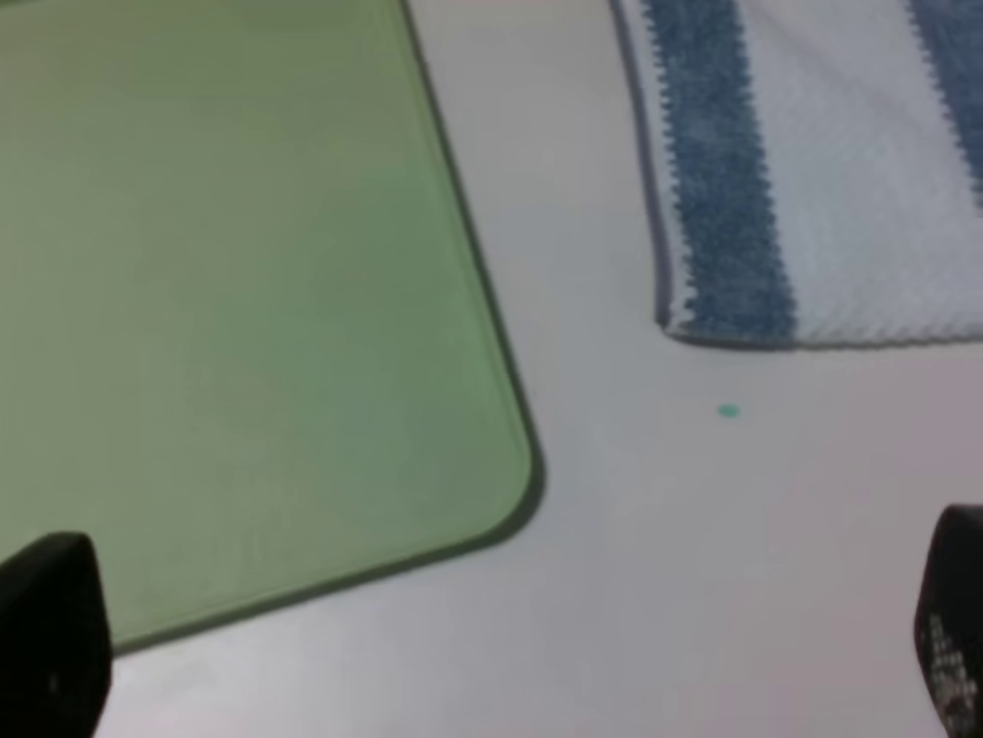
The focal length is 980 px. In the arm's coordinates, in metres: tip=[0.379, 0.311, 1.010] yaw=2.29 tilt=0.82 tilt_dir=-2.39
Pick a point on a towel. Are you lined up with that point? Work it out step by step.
Towel: at (808, 88)
Going straight down, the gripper lands at: (513, 731)
Offset right in the picture ≈ 0.154 m
Offset up in the picture ≈ 0.291 m
Picture right, in the arm's axes = (cos(yaw), sin(yaw)) = (cos(2.29), sin(2.29)) = (-0.659, 0.752)
Picture up, in the arm's axes = (-sin(yaw), cos(yaw)) = (-0.752, -0.659)
Move = offset right × picture right + offset up × picture up = 0.154 × (-0.659, 0.752) + 0.291 × (-0.752, -0.659) = (-0.320, -0.076) m
Target = tip + move = (0.379, 0.311) + (-0.320, -0.076) = (0.059, 0.235) m
Length of the move = √((-0.320)² + (-0.076)²) = 0.329 m
Lined up (within 0.02 m)? 0.329 ≥ 0.02, so no
